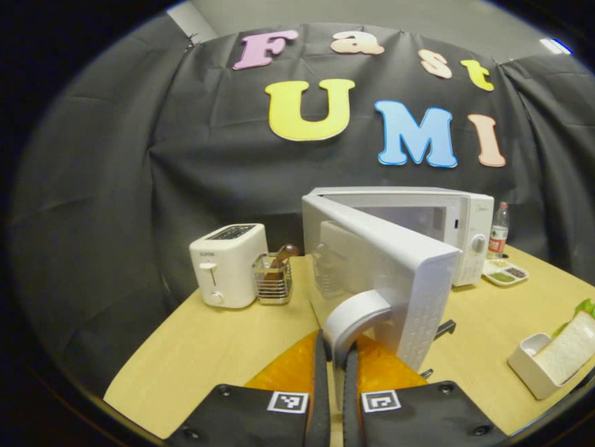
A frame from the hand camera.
### depth from camera for the open microwave door at column 387, row 276
10.7 centimetres.

### How long would a straight line from pixel column 371, row 298 to the open microwave door at column 387, row 276 be?
1.9 centimetres.

### Can you tell how far pixel column 186, row 209 is from the camera?
79.4 centimetres.

### From the camera's point of view, which is nearer: pixel column 371, row 298 or pixel column 306, row 385?
Pixel column 306, row 385.

### Tell me which of pixel column 197, row 89 and pixel column 507, row 269 sits nearer to the lens.
Pixel column 507, row 269.

